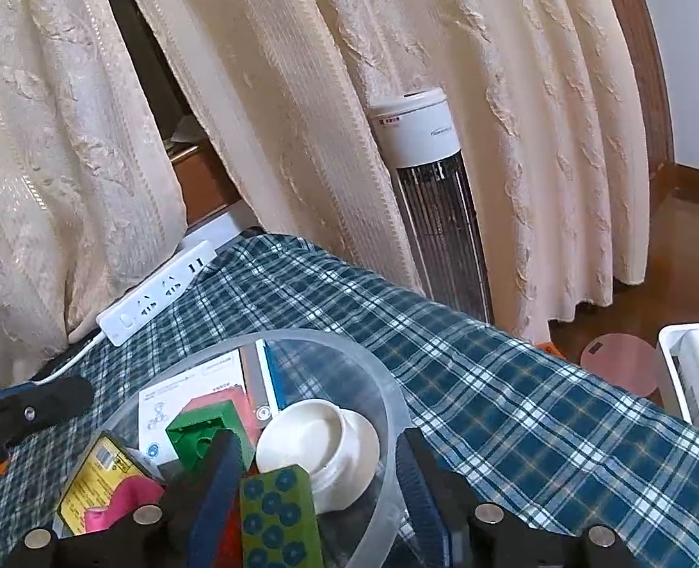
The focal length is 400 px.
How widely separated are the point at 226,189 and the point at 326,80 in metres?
0.243

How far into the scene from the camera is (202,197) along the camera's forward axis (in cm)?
56.9

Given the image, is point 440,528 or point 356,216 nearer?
point 440,528

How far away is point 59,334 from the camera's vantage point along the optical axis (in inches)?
17.56

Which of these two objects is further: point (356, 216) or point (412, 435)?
point (356, 216)

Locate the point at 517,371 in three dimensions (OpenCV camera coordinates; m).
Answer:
(0.090, 0.044, 0.193)

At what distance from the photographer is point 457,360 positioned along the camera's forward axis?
0.715 feet

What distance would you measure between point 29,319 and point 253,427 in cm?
43.4

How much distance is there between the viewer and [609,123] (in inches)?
34.10

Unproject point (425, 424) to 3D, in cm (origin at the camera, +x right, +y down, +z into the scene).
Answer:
(4.0, 7.1, 19.0)

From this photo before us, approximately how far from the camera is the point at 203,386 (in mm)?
232

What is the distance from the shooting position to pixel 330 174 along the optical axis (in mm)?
525

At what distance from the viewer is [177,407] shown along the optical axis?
0.734 ft

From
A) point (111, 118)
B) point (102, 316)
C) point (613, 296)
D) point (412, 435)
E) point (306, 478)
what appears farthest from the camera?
point (613, 296)

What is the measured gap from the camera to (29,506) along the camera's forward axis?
0.219 m

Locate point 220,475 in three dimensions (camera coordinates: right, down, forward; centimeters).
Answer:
(-3.3, 4.9, 9.0)

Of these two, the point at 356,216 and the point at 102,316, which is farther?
the point at 356,216

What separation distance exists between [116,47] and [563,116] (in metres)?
0.929

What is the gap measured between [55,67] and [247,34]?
0.249 meters

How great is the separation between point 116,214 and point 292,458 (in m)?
0.359

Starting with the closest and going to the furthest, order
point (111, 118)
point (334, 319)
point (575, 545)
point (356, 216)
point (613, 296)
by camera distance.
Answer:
point (575, 545), point (334, 319), point (111, 118), point (356, 216), point (613, 296)

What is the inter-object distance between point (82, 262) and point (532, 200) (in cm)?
89.0

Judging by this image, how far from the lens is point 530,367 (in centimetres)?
19.2
